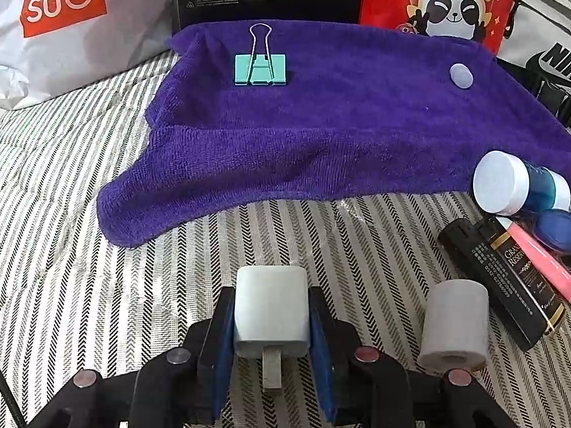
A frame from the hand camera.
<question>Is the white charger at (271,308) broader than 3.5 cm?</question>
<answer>No</answer>
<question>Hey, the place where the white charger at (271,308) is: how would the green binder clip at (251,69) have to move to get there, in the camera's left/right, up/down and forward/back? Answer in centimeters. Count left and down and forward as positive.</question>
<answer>[-2, 15, -13]</answer>
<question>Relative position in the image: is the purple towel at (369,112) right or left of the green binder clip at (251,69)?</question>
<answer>right</answer>
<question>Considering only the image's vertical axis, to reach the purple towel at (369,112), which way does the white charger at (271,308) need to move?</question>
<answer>up</answer>
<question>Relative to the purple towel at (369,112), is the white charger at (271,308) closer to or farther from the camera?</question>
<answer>closer</answer>
